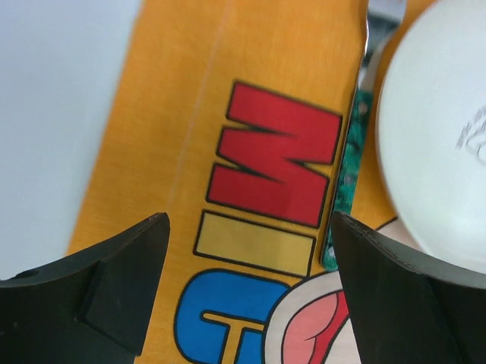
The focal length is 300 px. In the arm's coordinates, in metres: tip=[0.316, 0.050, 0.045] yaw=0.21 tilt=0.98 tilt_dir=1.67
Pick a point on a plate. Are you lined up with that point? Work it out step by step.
Plate: pixel (440, 128)
Going straight down, the gripper lands at: (240, 219)
Error right in the picture ≈ 0.135 m
Error up in the picture ≈ 0.060 m
Picture right, in the arm's axes = (cos(yaw), sin(yaw)) = (cos(0.21), sin(0.21)) = (0.978, 0.208)
Picture up, in the arm's axes = (-sin(yaw), cos(yaw)) = (-0.208, 0.978)
Move = error right × picture right + error up × picture up = 0.135 × (0.978, 0.208) + 0.060 × (-0.208, 0.978) = (0.120, 0.087) m
Target = tip + move = (0.316, 0.050) + (0.120, 0.087) = (0.436, 0.137) m
Distance to move = √(0.120² + 0.087²) = 0.148 m
Lined up (within 0.02 m)? 0.148 ≥ 0.02, so no
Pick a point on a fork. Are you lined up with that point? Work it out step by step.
Fork: pixel (348, 186)
Going straight down, the gripper lands at: (240, 219)
Error right in the picture ≈ 0.068 m
Error up in the picture ≈ 0.021 m
Picture right, in the arm's axes = (cos(yaw), sin(yaw)) = (cos(0.21), sin(0.21)) = (0.978, 0.208)
Picture up, in the arm's axes = (-sin(yaw), cos(yaw)) = (-0.208, 0.978)
Move = error right × picture right + error up × picture up = 0.068 × (0.978, 0.208) + 0.021 × (-0.208, 0.978) = (0.062, 0.035) m
Target = tip + move = (0.316, 0.050) + (0.062, 0.035) = (0.378, 0.085) m
Distance to move = √(0.062² + 0.035²) = 0.071 m
Lined up (within 0.02 m)? 0.071 ≥ 0.02, so no
